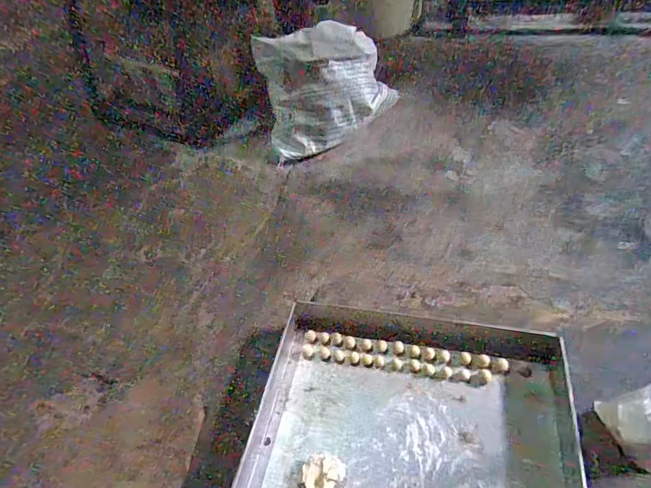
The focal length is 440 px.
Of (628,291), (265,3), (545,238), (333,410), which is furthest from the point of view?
(265,3)

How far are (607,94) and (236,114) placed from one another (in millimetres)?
926

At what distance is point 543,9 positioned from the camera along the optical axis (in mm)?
1093

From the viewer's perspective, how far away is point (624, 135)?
103.9 centimetres

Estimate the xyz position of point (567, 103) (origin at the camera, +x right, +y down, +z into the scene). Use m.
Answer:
(0.617, -0.358, 1.108)

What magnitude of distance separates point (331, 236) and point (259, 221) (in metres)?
0.17

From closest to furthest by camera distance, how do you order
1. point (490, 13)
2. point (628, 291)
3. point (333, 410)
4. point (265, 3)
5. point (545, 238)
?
point (333, 410) → point (628, 291) → point (545, 238) → point (265, 3) → point (490, 13)

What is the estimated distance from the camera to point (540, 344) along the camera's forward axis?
72.1cm

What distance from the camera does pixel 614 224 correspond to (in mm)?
946

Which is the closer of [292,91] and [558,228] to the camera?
[558,228]

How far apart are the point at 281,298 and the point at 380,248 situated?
24.9 centimetres

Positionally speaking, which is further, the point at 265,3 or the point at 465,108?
the point at 465,108

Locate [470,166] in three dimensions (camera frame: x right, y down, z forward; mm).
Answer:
(360, -193, 1084)

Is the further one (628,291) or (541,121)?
(541,121)

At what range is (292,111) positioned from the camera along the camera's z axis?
3.778ft

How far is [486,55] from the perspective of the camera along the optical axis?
1.18 metres

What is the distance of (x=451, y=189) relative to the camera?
1043 millimetres

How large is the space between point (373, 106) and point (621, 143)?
60.9cm

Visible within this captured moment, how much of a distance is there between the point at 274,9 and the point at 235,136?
32.5 centimetres

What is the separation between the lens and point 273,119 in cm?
116.7

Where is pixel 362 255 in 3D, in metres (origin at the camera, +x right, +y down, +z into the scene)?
(0.081, 0.026, 0.958)

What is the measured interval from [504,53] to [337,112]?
480 mm

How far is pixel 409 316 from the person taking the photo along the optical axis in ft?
2.64
